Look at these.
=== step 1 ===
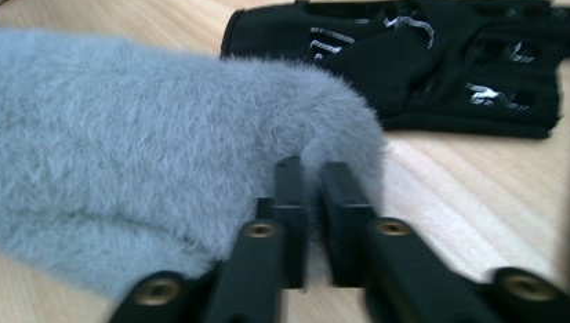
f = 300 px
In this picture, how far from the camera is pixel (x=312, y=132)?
10.6 centimetres

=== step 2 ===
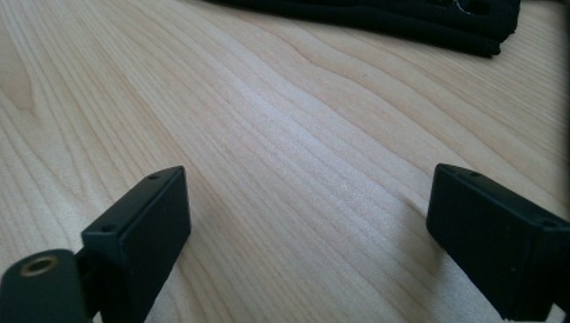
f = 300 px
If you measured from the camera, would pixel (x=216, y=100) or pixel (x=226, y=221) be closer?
Pixel (x=226, y=221)

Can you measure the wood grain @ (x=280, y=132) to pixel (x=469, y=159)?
7.4 centimetres

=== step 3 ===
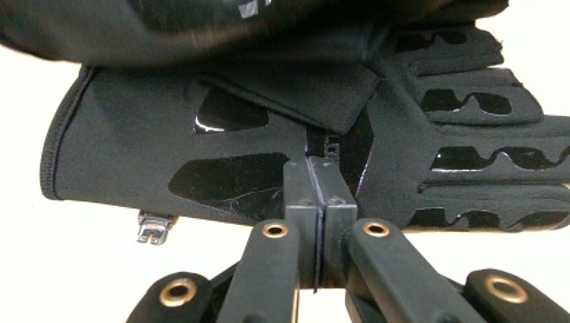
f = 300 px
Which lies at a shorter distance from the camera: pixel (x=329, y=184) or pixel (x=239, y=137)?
Pixel (x=329, y=184)

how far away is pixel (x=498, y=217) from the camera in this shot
11.2 centimetres

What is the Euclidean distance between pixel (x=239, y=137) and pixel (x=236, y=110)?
1.3 centimetres

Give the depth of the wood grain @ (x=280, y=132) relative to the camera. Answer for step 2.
12.0 centimetres

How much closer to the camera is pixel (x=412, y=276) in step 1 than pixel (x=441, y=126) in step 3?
7.3 centimetres

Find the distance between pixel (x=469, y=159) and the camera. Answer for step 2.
11.5 centimetres

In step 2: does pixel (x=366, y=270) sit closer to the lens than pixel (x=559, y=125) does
Yes

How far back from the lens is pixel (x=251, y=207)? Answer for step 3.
11.5 centimetres

